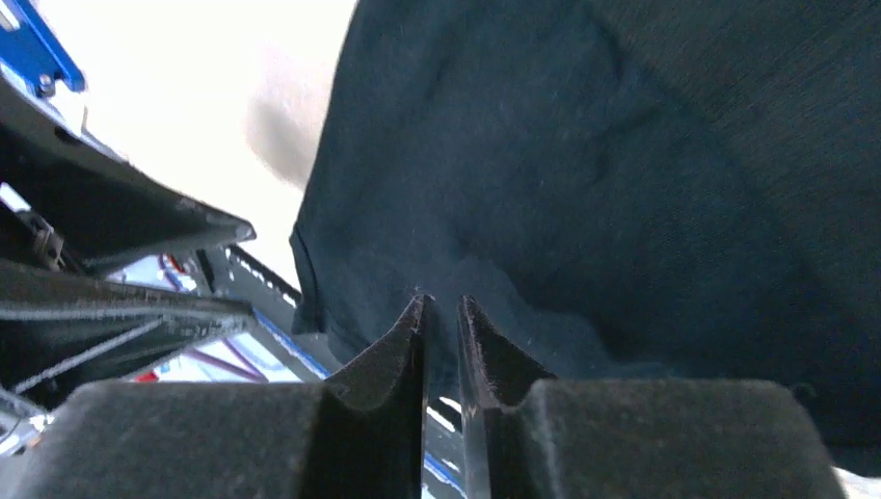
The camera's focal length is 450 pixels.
the fabric seen at (x=588, y=171) horizontal offset from tool tip:
Right: 3.8 cm
the fabric seen at (x=588, y=171) forward distance from tips along the gripper's axis:
1.1 cm
